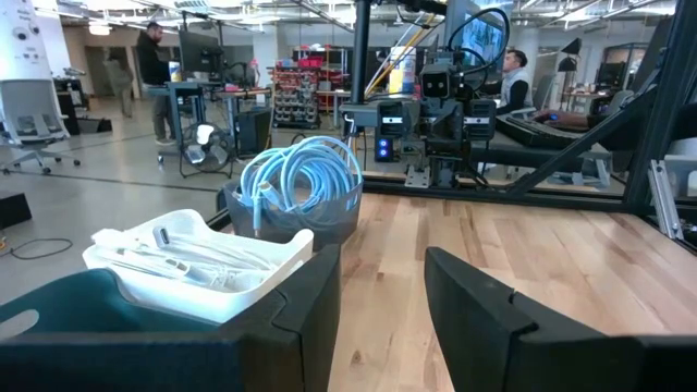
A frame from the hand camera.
[request] distance from camera to pixel 207,62?
[reply] 10.7 ft.
[request] Determine whether pixel 123,78 is located at a distance greater than 20 ft from the camera.
[reply] No.
[request] Now determine: pixel 97,65 or pixel 184,98, which is farther from the camera?
[reply] Pixel 97,65.
[request] closer one? pixel 23,124 / pixel 467,335
[reply] Pixel 467,335.
